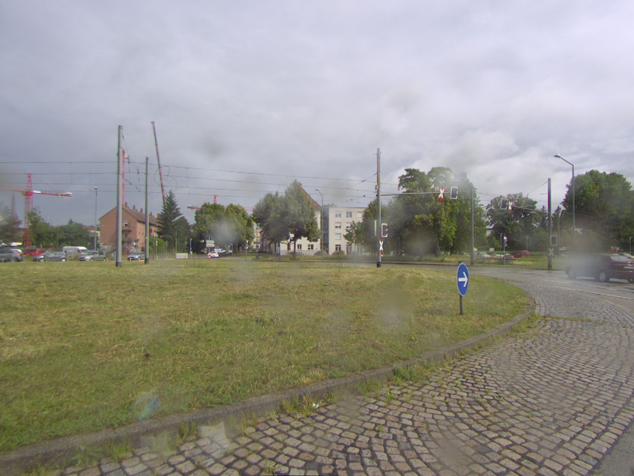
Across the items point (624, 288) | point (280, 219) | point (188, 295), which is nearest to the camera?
point (188, 295)

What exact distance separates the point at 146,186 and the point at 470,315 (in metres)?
30.9

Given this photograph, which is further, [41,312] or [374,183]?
[374,183]

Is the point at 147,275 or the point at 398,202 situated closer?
the point at 147,275

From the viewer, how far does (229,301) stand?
27.2 feet

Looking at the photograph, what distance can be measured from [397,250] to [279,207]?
2388 centimetres

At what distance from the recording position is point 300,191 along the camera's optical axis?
6103 centimetres

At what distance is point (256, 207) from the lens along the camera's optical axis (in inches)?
2778

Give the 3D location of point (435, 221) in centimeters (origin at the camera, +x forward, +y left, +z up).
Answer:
(5010, -1492, 205)

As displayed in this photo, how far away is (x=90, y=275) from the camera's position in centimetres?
1225

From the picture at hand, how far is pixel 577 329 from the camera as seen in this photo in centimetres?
680

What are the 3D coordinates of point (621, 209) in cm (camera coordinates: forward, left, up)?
(4368, -3291, 295)

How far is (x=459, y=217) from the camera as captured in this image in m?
65.5

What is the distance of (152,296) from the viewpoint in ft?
27.8

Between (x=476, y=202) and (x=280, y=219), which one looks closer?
(x=280, y=219)

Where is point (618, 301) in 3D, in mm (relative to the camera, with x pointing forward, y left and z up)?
(11158, -8338, -1676)

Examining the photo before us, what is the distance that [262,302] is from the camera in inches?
320

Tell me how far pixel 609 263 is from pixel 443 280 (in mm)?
11720

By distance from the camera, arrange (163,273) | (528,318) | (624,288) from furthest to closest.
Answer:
1. (624,288)
2. (163,273)
3. (528,318)

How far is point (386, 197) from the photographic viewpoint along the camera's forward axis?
70382mm

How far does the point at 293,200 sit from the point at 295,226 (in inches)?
190

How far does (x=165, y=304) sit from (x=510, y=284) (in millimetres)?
10779

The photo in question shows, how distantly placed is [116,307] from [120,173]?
65.6 feet
